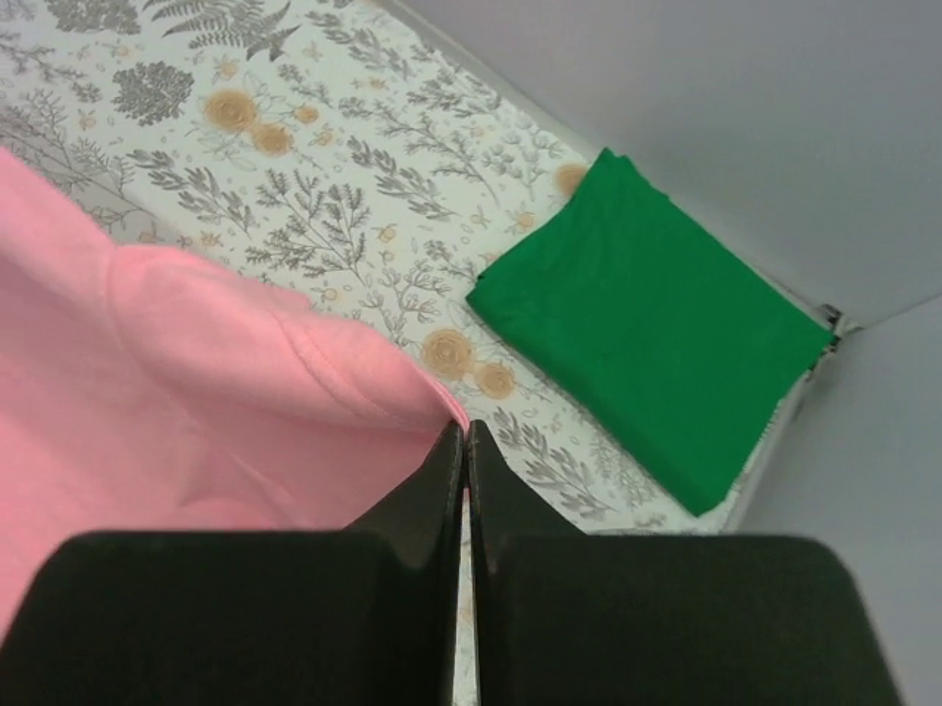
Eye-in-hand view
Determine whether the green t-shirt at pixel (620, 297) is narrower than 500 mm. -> Yes.
